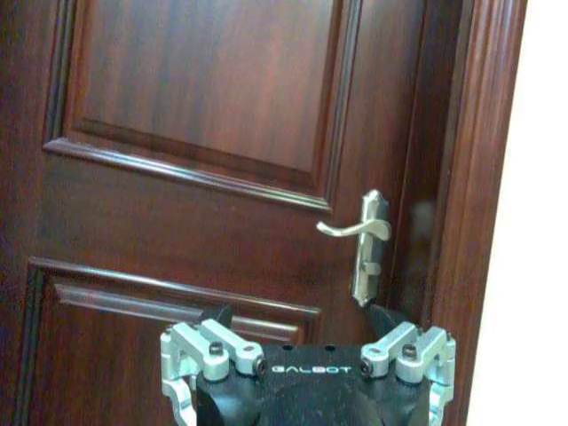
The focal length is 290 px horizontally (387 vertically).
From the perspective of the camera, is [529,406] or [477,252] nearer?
[477,252]

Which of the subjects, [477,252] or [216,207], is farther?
[216,207]

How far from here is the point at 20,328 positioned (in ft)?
1.439

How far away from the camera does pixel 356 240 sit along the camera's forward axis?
19.44 inches

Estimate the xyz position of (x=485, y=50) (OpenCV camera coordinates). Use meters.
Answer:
(0.271, -0.170, 0.391)

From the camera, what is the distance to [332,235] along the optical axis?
17.72 inches

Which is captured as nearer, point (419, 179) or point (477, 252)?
point (477, 252)

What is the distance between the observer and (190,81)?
45.1cm

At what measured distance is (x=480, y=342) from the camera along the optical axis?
1.410 ft

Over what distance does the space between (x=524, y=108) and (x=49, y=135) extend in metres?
0.701

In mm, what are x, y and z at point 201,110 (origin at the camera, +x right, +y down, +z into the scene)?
(-136, -126, 456)

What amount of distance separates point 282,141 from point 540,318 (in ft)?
1.457

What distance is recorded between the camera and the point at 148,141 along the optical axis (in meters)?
0.450

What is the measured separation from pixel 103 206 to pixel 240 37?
0.291m

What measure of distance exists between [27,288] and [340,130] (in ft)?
1.706

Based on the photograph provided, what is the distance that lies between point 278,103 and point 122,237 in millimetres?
294

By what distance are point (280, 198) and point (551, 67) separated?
426mm

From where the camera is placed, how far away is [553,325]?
43.7 centimetres

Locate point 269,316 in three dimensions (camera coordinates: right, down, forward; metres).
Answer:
(-0.031, 0.127, 0.493)

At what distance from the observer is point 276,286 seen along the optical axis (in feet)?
1.609

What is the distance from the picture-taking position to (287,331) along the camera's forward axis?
497 mm
